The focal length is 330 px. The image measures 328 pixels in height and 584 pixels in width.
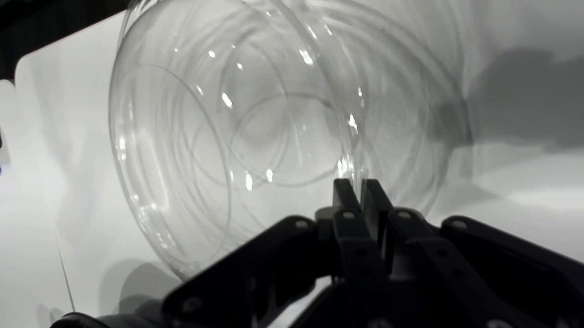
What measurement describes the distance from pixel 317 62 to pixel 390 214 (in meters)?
0.155

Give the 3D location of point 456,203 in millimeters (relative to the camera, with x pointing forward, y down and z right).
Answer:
(223, 26, 108)

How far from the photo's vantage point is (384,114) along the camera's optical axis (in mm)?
245

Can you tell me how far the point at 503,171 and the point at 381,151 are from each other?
80 millimetres

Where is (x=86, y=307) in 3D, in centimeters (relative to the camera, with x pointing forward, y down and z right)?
(50.8, 21.6, -31.4)

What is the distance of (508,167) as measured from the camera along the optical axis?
20.3cm

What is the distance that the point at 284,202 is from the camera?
11.38 inches

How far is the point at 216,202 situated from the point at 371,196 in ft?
0.629

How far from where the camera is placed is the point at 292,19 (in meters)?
0.239

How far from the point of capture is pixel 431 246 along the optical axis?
0.101 meters

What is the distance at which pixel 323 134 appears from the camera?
0.874 ft

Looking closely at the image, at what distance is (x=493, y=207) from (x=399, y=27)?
130mm

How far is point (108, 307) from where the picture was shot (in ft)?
1.560

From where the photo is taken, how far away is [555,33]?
180 millimetres

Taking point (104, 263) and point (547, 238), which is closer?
point (547, 238)

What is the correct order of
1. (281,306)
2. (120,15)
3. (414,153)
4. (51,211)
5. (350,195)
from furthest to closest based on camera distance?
(51,211), (120,15), (414,153), (350,195), (281,306)

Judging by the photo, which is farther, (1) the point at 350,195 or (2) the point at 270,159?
(2) the point at 270,159
